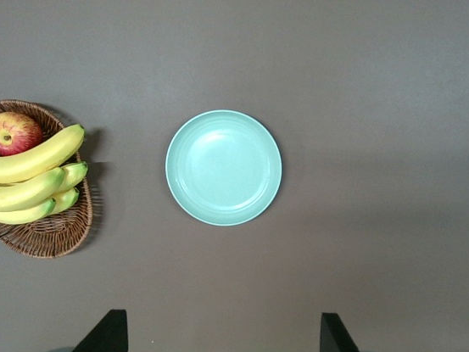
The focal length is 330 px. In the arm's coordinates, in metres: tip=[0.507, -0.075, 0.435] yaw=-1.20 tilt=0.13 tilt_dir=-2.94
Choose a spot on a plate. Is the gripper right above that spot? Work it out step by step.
Plate: pixel (222, 163)
Spot straight below the gripper: (244, 190)
Error right in the image ≈ -0.038 m
Error up in the image ≈ 0.049 m
Image right, in the arm's axes = (cos(yaw), sin(yaw)) = (cos(-1.20), sin(-1.20)) = (0.362, -0.932)
Image up, in the arm's axes = (-sin(yaw), cos(yaw)) = (0.932, 0.362)
Move = error right · image right + error up · image up = -0.038 · (0.362, -0.932) + 0.049 · (0.932, 0.362) = (0.032, 0.053) m
Target = tip + move = (0.507, -0.075) + (0.032, 0.053) = (0.539, -0.022) m
Length of the move = √(0.032² + 0.053²) = 0.062 m
Lined up (within 0.02 m)? 0.062 ≥ 0.02, so no
